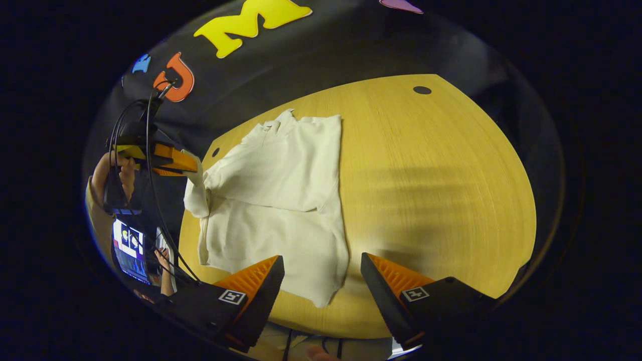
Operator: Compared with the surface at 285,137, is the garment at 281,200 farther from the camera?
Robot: Nope
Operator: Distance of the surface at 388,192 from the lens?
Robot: 0.242 m
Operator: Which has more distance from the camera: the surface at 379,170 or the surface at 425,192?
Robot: The surface at 379,170
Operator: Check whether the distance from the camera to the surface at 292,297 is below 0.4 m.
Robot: Yep
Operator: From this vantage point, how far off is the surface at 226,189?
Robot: 0.402 m
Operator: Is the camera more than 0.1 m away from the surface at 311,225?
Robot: Yep
